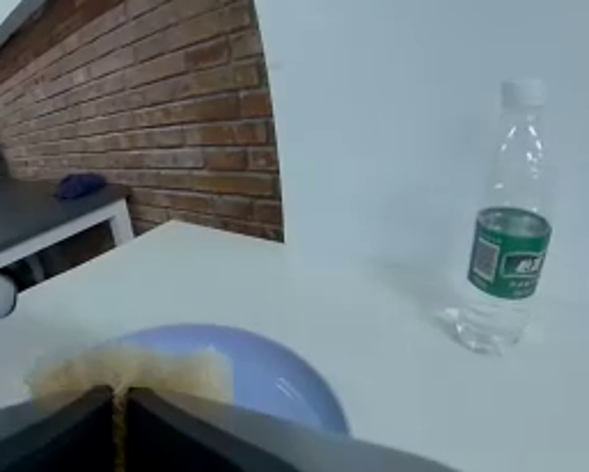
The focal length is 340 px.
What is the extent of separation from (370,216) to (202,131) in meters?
0.490

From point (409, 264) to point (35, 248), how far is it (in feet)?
2.762

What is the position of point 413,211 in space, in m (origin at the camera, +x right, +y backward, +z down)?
(0.143, -0.448, -0.027)

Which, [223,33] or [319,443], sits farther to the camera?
[223,33]

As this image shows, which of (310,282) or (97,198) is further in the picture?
(97,198)

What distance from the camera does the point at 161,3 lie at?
0.677 m

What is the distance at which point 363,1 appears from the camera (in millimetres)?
368

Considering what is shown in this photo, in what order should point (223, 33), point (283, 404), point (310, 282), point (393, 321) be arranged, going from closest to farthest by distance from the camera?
point (283, 404), point (393, 321), point (310, 282), point (223, 33)

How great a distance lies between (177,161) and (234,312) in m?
0.585

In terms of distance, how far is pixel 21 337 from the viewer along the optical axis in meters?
0.329

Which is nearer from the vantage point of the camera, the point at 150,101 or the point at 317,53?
the point at 317,53

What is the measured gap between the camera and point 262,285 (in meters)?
0.461

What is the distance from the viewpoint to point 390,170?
441 mm

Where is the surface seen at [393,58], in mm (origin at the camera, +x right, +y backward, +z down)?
(121, -385, -189)

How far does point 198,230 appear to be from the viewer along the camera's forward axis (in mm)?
625

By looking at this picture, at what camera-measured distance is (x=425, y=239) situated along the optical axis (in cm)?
45.4

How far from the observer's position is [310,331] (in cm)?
38.1

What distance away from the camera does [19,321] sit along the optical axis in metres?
0.352

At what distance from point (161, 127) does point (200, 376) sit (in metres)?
0.859

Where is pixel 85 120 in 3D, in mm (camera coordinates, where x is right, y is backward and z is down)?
(-683, -988, -408)

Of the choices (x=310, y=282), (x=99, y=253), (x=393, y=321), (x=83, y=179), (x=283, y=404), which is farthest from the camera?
(x=99, y=253)

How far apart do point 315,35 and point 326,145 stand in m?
0.137

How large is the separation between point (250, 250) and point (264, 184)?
0.265 metres
